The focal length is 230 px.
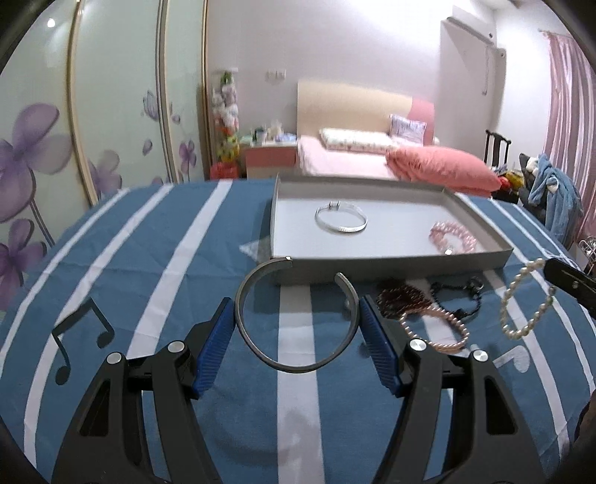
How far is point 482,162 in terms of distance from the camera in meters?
1.095

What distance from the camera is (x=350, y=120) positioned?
196.0cm

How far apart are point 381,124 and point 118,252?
2.362 metres

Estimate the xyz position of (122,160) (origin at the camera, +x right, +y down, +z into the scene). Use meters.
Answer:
(-0.861, -0.402, 0.836)

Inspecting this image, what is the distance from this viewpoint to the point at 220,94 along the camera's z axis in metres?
1.642

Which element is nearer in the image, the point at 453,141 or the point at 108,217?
the point at 108,217

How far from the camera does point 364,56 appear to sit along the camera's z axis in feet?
5.329

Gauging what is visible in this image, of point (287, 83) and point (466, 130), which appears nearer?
point (287, 83)

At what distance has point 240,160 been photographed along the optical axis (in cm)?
199.8

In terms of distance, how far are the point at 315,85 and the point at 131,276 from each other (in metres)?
2.191

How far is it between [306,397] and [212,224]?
24.6 cm

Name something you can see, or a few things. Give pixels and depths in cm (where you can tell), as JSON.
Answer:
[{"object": "pearls", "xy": [525, 298]}, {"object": "cloth", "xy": [149, 261], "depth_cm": 23.4}, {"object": "tray", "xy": [391, 263], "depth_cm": 20.2}, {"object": "cuff", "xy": [298, 317], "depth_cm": 18.8}]

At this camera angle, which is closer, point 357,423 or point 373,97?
point 357,423

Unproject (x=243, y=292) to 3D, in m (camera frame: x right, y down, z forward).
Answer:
(-0.031, 0.029, 0.128)

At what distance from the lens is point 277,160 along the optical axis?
1.906m

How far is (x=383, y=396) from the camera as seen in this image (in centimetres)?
12.8

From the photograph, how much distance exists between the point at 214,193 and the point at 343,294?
0.293 m

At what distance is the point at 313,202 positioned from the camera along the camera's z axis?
354 millimetres
